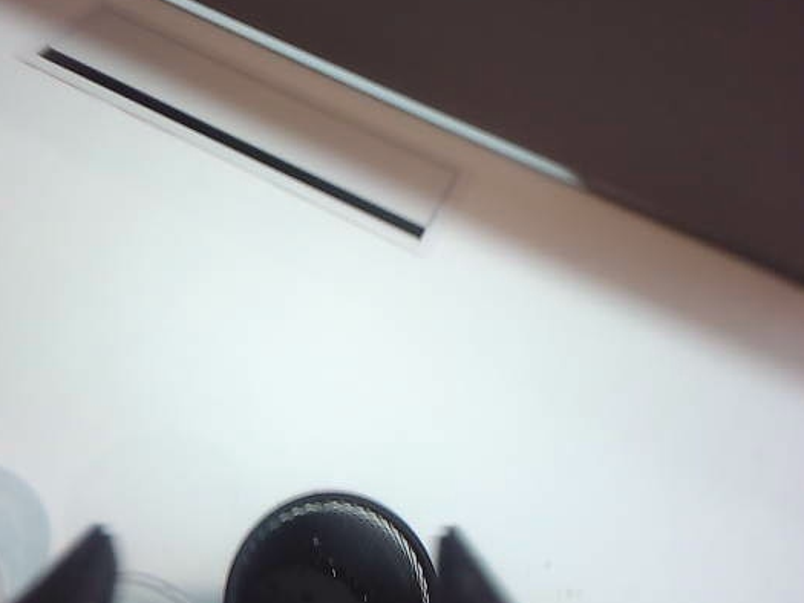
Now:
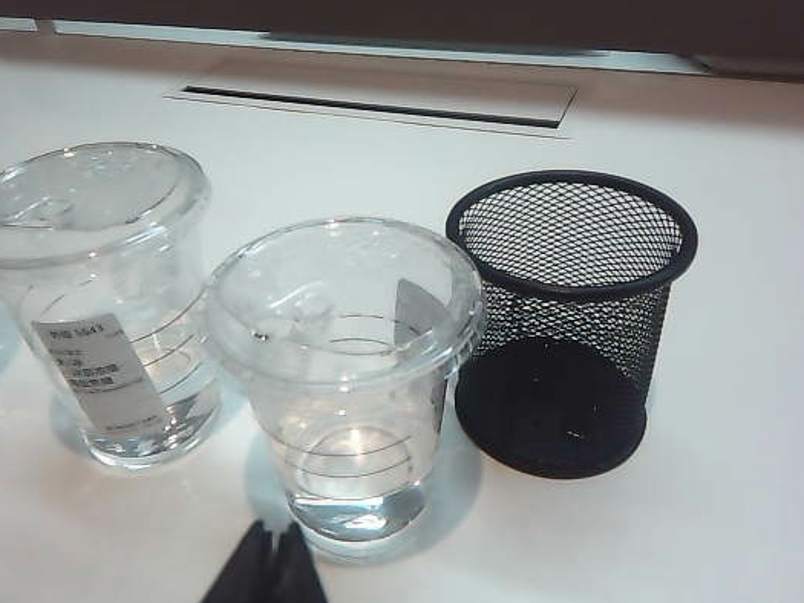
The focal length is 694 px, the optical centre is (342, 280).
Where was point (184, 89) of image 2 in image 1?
[43, 52]
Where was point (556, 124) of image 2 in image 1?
[421, 232]
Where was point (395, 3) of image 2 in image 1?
[299, 14]
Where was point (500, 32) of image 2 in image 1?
[399, 82]
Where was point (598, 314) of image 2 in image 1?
out of view
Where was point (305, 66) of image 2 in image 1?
[190, 49]
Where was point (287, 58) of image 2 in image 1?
[172, 26]
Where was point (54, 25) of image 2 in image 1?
out of view
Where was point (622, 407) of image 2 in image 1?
out of view
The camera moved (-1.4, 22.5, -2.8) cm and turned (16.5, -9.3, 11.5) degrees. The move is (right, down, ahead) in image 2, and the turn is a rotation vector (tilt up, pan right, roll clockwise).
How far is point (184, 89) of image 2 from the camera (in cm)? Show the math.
In image 1: (43, 52)
Lens distortion: small
Without the rotation = (43, 52) rotated by (-16.5, 9.3, -11.5) degrees = (161, 312)
Disparity in y = 312 − 89 = 223 px
Pixels from centre = 312 − 280 = 32 px
Depth = (focal length × move down − pixels from centre × move ahead) ÷ disparity = (694 × 22.5 − 32 × (-2.8)) ÷ 223 = (15615 − (-89.6)) ÷ 223 = 15704.6 ÷ 223 = 70.4 cm
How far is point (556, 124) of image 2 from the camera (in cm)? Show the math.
In image 1: (421, 232)
Lens distortion: small
Without the rotation = (421, 232) rotated by (-16.5, 9.3, -11.5) degrees = (550, 408)
Disparity in y = 408 − 124 = 284 px
Pixels from centre = 408 − 280 = 128 px
Depth = (focal length × move down − pixels from centre × move ahead) ÷ disparity = (694 × 22.5 − 128 × (-2.8)) ÷ 284 = (15615 − (-358.4)) ÷ 284 = 15973.4 ÷ 284 = 56.2 cm
